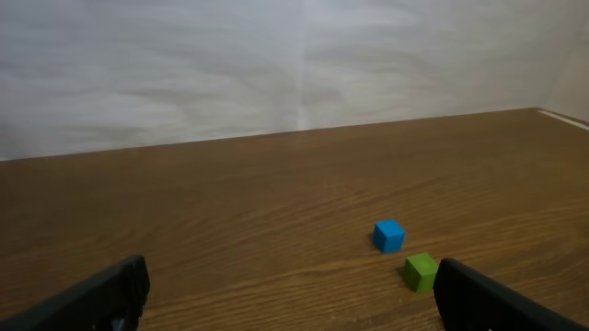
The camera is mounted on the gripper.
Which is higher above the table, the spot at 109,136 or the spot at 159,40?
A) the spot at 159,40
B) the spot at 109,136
A) the spot at 159,40
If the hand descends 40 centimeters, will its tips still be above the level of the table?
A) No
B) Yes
A) No
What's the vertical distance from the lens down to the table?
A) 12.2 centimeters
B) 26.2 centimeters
B) 26.2 centimeters
